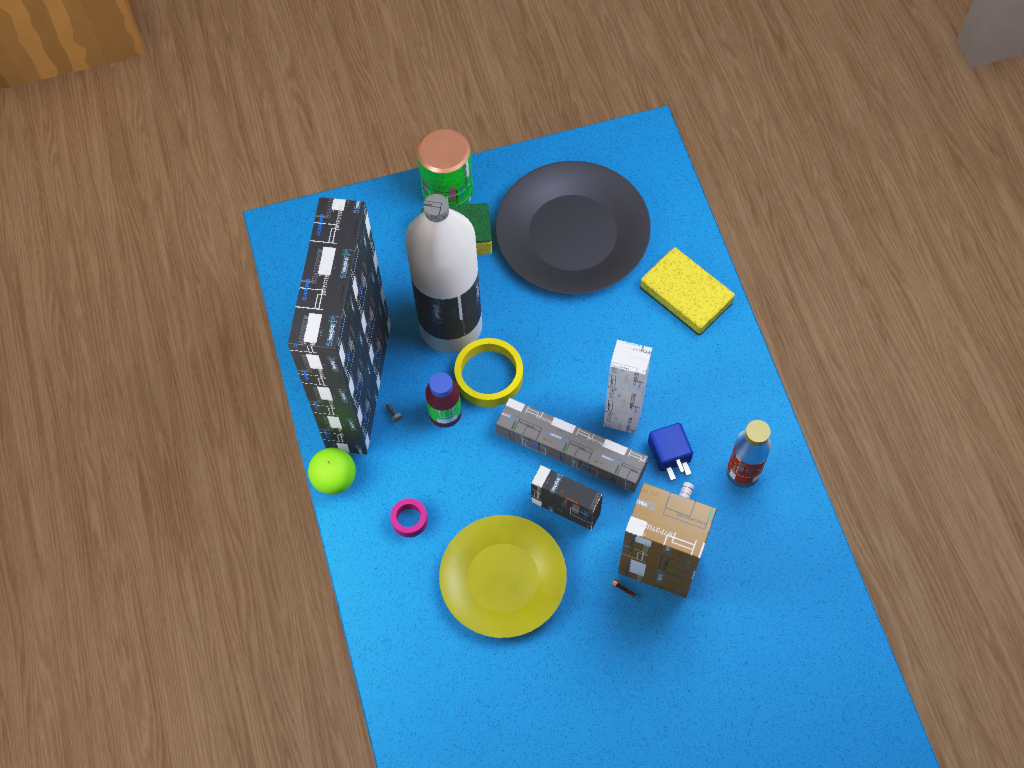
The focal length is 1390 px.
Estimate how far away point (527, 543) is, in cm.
179.5
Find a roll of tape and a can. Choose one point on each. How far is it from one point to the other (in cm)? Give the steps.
Roll of tape: pixel (487, 347), depth ≈ 191.0 cm
Can: pixel (446, 166), depth ≈ 192.1 cm
Offset across the image ≈ 25.7 cm
Depth offset = 192.1 − 191.0 = 1.1 cm
Distance = √(offset across the image² + depth offset²) = √(25.7² + 1.1²) = 25.7 cm
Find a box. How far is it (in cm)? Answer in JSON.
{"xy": [626, 386], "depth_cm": 174.0}
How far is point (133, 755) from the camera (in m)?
2.382
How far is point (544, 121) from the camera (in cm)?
292.3
